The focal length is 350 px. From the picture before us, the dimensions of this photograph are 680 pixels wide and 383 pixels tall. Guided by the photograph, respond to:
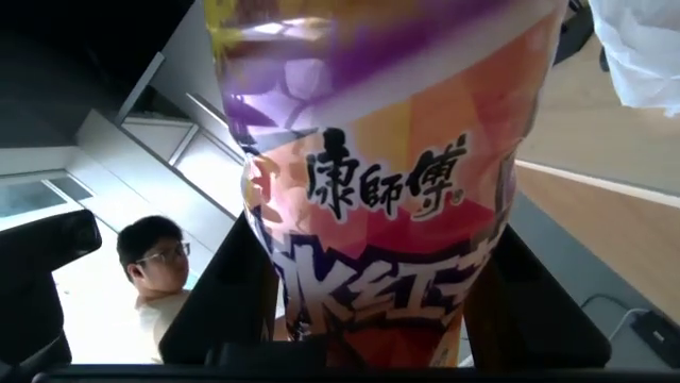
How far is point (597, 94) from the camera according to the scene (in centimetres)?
52.5

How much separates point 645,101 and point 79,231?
536 mm

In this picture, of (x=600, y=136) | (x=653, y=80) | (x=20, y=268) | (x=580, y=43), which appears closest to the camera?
(x=20, y=268)

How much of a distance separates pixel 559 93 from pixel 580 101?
0.349ft

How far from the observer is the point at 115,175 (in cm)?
261.5

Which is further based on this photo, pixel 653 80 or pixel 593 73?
pixel 593 73

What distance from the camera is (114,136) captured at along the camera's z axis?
8.366 ft

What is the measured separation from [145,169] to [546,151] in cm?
268.3

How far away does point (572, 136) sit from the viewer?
508 mm

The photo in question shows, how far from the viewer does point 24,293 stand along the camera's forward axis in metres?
0.184

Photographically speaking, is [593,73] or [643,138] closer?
[643,138]

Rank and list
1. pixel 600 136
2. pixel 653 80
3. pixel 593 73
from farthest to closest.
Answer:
pixel 593 73, pixel 600 136, pixel 653 80

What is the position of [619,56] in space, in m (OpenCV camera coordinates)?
(0.326, -0.157, 0.404)

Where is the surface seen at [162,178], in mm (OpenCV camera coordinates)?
(-1301, -102, 2566)

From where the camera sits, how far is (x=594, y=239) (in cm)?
77.9

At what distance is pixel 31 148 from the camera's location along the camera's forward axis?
220.4cm

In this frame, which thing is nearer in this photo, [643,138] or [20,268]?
[20,268]

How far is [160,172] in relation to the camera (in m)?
2.567

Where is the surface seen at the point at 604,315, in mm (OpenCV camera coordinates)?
(1088, 506, 1431)

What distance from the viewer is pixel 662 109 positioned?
15.04 inches

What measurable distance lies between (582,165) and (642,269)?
19.14 inches

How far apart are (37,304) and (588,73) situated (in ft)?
2.534

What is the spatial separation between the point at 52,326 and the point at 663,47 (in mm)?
597
